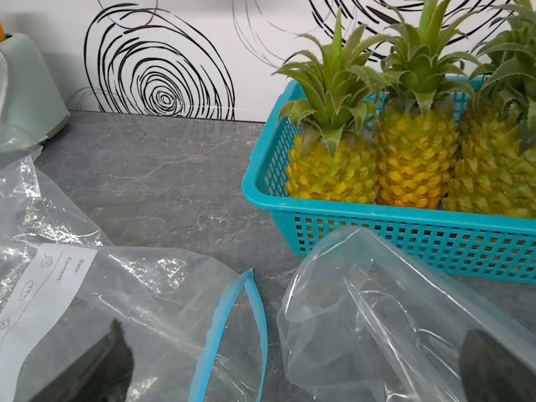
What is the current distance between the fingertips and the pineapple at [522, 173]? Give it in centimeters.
About 25.9 cm straight-line.

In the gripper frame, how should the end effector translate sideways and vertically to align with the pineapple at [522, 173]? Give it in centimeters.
Shift 18.0 cm to the right and 5.0 cm down.

